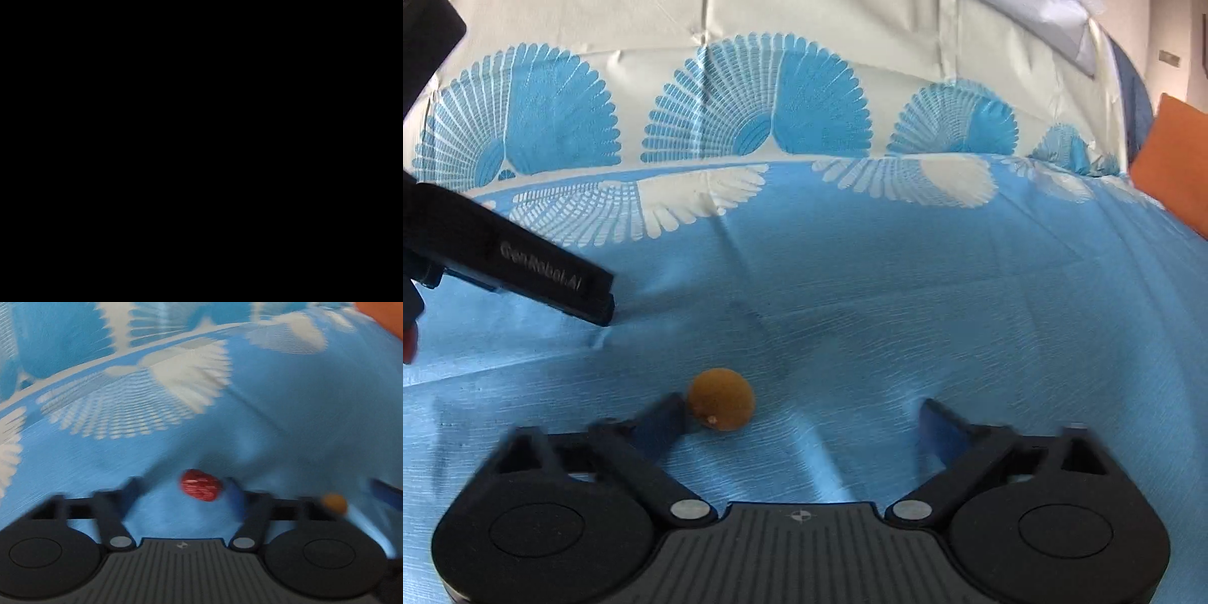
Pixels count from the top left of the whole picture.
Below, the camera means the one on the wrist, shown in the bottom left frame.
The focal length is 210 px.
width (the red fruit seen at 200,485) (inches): 0.8
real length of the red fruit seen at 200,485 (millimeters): 31
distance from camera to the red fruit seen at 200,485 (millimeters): 145
